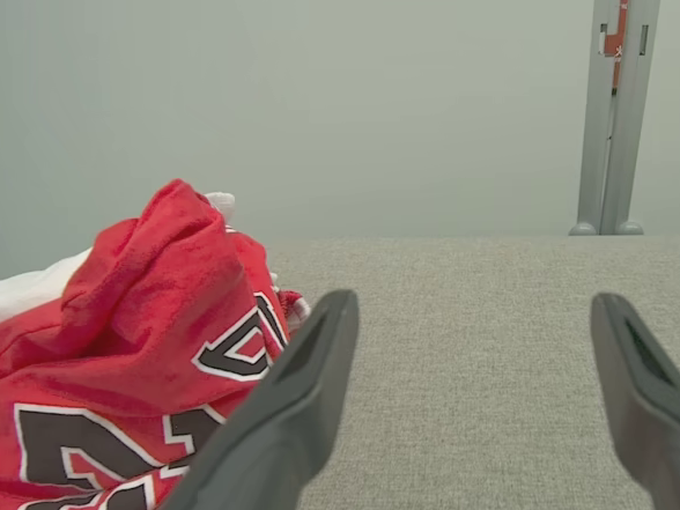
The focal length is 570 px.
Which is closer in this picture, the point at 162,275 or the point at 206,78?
the point at 162,275

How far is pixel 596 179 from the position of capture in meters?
0.710

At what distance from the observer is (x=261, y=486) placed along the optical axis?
0.071m

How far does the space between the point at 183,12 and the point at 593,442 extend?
2.200ft

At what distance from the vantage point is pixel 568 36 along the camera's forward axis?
2.105 feet

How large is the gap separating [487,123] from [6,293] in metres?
0.569

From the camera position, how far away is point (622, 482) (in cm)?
21.6

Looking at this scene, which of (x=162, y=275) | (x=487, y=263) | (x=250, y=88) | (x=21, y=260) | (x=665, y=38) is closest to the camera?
(x=162, y=275)

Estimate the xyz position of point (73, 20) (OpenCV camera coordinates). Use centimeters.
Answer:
(-30.8, -27.7, 74.3)

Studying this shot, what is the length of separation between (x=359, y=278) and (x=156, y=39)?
0.482m

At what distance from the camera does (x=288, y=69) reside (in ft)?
2.371

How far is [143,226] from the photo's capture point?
208mm

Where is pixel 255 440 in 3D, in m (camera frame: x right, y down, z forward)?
(-0.011, 0.024, 0.075)

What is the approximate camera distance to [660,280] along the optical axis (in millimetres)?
349

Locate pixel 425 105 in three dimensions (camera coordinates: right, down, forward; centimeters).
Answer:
(10.7, -18.7, 70.9)

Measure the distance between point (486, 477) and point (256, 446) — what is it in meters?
0.190

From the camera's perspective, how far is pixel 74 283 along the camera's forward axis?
0.699ft

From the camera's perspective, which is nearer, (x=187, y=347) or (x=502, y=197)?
(x=187, y=347)

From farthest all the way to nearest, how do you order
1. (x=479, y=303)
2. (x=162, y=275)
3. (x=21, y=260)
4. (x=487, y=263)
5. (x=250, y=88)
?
1. (x=21, y=260)
2. (x=250, y=88)
3. (x=487, y=263)
4. (x=479, y=303)
5. (x=162, y=275)

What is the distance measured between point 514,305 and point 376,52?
1.476ft

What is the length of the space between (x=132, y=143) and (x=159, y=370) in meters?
0.651

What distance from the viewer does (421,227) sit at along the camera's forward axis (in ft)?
2.568

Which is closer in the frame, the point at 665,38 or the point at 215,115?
the point at 665,38
